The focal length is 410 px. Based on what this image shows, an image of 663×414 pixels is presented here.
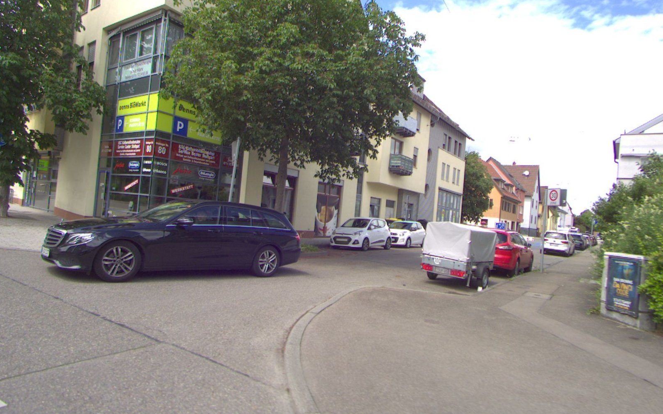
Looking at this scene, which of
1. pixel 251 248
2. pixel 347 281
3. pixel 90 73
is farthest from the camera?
pixel 90 73

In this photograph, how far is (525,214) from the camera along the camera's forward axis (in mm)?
71988

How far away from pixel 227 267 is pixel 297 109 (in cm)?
548

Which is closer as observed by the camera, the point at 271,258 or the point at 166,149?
the point at 271,258

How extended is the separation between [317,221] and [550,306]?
14.7m

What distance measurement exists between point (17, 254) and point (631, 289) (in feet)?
38.4

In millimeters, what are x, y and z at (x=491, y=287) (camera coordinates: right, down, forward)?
(3966, 1926, 10061)

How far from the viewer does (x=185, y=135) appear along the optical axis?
15.2 meters

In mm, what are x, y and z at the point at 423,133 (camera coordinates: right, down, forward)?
(7438, -5745, 33050)

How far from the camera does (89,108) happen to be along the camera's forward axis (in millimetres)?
14806

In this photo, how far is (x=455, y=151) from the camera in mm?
41830

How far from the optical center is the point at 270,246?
29.1 ft

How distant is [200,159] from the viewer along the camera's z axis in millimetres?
15710

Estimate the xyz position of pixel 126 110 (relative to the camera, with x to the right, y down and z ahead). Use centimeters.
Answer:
(-773, -350, 1555)

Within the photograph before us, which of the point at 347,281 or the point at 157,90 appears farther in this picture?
the point at 157,90

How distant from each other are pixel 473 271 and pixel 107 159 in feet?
46.2

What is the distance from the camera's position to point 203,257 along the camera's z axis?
756 centimetres

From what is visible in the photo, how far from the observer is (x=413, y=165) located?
29.9 meters

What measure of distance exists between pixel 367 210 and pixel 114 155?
1676 cm

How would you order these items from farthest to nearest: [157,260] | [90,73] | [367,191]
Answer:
[367,191]
[90,73]
[157,260]

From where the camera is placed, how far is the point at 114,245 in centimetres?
648

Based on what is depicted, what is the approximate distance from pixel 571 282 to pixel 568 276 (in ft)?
6.10

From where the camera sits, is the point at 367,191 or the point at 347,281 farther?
the point at 367,191
